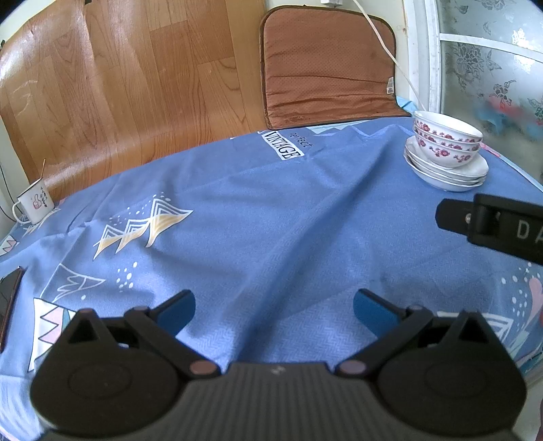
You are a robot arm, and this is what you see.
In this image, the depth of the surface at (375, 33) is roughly 45 cm.
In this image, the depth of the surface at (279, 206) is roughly 26 cm.
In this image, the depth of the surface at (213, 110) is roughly 52 cm.
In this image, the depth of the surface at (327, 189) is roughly 27 cm.
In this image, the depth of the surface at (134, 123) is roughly 48 cm.
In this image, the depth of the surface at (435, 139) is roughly 22 cm.
